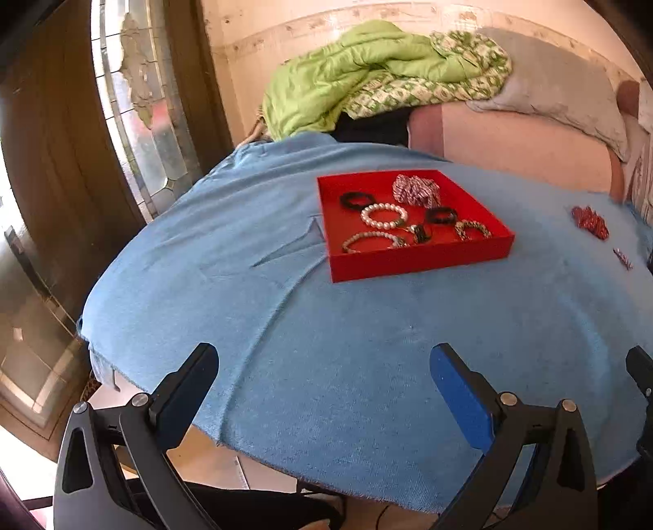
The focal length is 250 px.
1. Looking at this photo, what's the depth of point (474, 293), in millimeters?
Approximately 230 millimeters.
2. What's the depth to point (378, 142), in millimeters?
Approximately 680 millimeters.
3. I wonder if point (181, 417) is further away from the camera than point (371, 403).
No.
